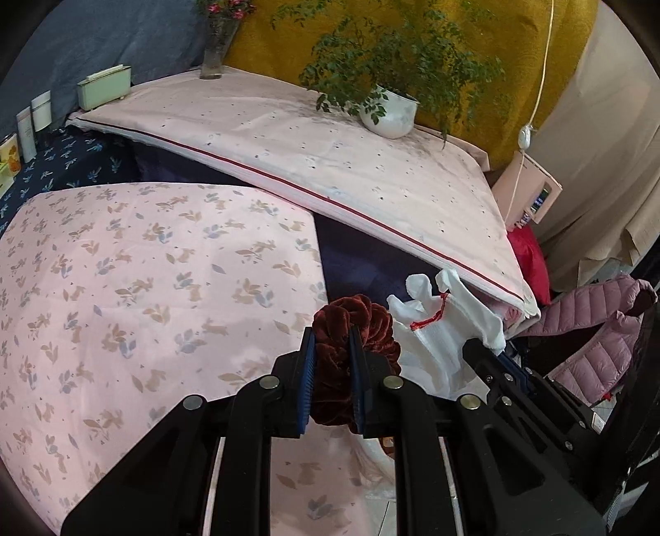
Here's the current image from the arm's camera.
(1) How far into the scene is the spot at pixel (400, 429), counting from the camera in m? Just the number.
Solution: 0.057
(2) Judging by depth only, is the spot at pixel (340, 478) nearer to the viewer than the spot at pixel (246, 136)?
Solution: yes
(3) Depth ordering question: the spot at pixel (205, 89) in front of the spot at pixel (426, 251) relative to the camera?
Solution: no
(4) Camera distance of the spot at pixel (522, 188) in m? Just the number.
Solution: 0.575
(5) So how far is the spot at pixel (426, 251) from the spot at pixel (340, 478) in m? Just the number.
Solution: 0.331
